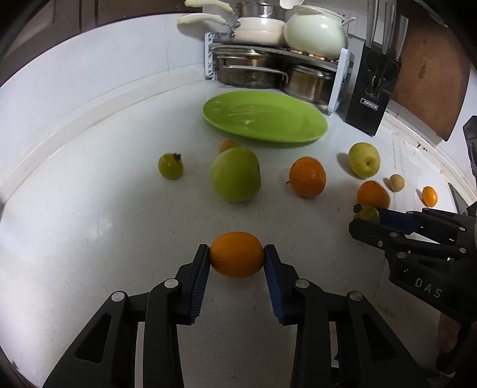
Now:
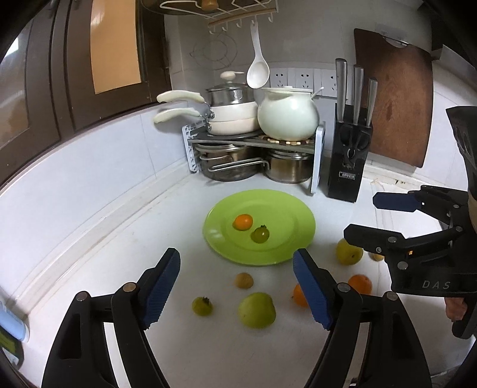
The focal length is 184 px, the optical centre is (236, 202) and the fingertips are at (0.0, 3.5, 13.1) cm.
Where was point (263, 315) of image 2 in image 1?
[244, 173]
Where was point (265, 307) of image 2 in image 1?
[248, 161]
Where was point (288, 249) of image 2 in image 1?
[292, 135]
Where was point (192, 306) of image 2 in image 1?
[159, 164]
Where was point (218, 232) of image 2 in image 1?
[218, 111]
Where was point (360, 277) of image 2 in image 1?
[377, 184]
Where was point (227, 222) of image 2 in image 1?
[231, 107]
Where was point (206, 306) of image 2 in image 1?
[176, 164]
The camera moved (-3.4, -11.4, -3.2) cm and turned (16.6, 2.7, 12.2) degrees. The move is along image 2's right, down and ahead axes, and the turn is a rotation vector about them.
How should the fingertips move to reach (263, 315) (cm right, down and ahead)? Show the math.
Same point in image 1: (244, 173)
Lens distortion: too large to triangulate
Depth ≈ 18.5 cm
Right of the camera ≈ 3.2 cm
Down from the camera ≈ 13.4 cm
From the fingertips = (right, down, depth) − fingertips = (3.2, 13.4, 18.5) − (0.0, 3.5, 13.1) = (3.2, 9.9, 5.4) cm
Between the fingers? no
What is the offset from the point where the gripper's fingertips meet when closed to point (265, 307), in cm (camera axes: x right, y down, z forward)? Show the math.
Same point in image 1: (248, 161)
Lens distortion: too large to triangulate
Depth ≈ 19.1 cm
Right of the camera ≈ 3.4 cm
Down from the camera ≈ 12.5 cm
From the fingertips = (right, down, depth) − fingertips = (3.4, 12.5, 19.1) − (0.0, 3.5, 13.1) = (3.4, 9.0, 6.0) cm
Between the fingers? no
